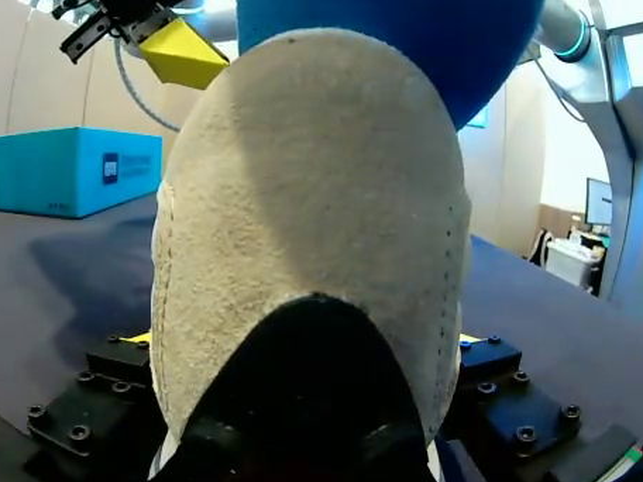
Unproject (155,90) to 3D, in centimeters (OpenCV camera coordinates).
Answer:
(-147.5, -130.9, 211.0)

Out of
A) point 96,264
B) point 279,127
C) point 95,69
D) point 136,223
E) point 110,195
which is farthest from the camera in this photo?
point 95,69

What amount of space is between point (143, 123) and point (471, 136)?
9.108 ft

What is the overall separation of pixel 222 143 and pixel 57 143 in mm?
460

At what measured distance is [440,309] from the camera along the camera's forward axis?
61 millimetres

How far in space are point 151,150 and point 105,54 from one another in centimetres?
213.5

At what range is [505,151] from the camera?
2.157 meters

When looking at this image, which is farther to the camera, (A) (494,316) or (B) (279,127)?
(A) (494,316)

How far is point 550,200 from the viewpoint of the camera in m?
2.378

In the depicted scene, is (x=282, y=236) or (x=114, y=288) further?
(x=114, y=288)

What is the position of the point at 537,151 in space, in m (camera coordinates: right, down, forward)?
(2.170, -0.813, 2.293)

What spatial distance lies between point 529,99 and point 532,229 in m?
1.300

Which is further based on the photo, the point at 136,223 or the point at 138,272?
the point at 136,223

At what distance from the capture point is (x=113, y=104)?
6.076 ft

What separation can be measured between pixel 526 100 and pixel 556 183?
2.917ft

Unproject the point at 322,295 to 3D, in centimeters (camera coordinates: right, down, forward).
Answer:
(0.0, 1.0, 5.4)

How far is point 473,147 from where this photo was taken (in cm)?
205.3

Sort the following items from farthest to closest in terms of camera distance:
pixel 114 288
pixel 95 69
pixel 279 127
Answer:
pixel 95 69 > pixel 114 288 > pixel 279 127

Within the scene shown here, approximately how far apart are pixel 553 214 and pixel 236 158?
126.76 inches

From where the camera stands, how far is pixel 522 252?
2575 mm

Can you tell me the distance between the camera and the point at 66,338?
0.118 meters

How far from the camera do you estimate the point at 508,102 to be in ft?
6.671

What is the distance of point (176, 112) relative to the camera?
224.9cm
